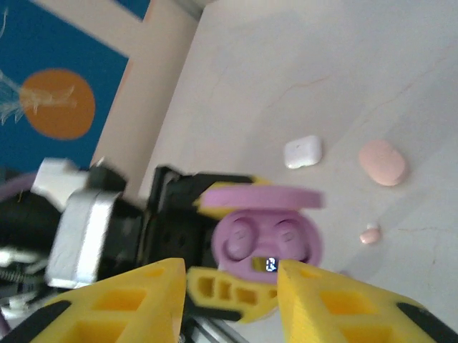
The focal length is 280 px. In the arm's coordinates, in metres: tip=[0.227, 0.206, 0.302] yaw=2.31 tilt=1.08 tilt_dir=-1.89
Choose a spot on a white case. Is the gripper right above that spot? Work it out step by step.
White case: pixel (302, 152)
Going straight down, the gripper lands at: (417, 287)
Gap right in the picture ≈ -0.102 m
Gap up in the picture ≈ 0.184 m
Picture right, in the arm's axes = (cos(yaw), sin(yaw)) = (cos(2.31), sin(2.31)) = (-0.674, 0.739)
Picture up, in the arm's axes = (-sin(yaw), cos(yaw)) = (-0.739, -0.674)
Move = gap right · picture right + gap up · picture up = -0.102 · (-0.674, 0.739) + 0.184 · (-0.739, -0.674) = (-0.067, -0.199) m
Goal = tip + move = (0.227, 0.206) + (-0.067, -0.199) = (0.160, 0.007) m
Distance to move = √((-0.067)² + (-0.199)²) = 0.210 m
Lined up (within 0.02 m)? 0.210 ≥ 0.02, so no
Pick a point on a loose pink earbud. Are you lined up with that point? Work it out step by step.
Loose pink earbud: pixel (369, 234)
Going straight down, the gripper lands at: (417, 287)
Gap right in the picture ≈ -0.033 m
Gap up in the picture ≈ 0.057 m
Picture right, in the arm's axes = (cos(yaw), sin(yaw)) = (cos(2.31), sin(2.31)) = (-0.674, 0.739)
Picture up, in the arm's axes = (-sin(yaw), cos(yaw)) = (-0.739, -0.674)
Move = gap right · picture right + gap up · picture up = -0.033 · (-0.674, 0.739) + 0.057 · (-0.739, -0.674) = (-0.020, -0.063) m
Goal = tip + move = (0.227, 0.206) + (-0.020, -0.063) = (0.207, 0.143) m
Distance to move = √((-0.020)² + (-0.063)²) = 0.066 m
Lined up (within 0.02 m)? 0.066 ≥ 0.02, so no
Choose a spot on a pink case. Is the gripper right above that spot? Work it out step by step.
Pink case: pixel (383, 161)
Going straight down, the gripper lands at: (417, 287)
Gap right in the picture ≈ 0.002 m
Gap up in the picture ≈ 0.135 m
Picture right, in the arm's axes = (cos(yaw), sin(yaw)) = (cos(2.31), sin(2.31)) = (-0.674, 0.739)
Picture up, in the arm's axes = (-sin(yaw), cos(yaw)) = (-0.739, -0.674)
Move = gap right · picture right + gap up · picture up = 0.002 · (-0.674, 0.739) + 0.135 · (-0.739, -0.674) = (-0.101, -0.090) m
Goal = tip + move = (0.227, 0.206) + (-0.101, -0.090) = (0.126, 0.116) m
Distance to move = √((-0.101)² + (-0.090)²) = 0.135 m
Lined up (within 0.02 m)? 0.135 ≥ 0.02, so no
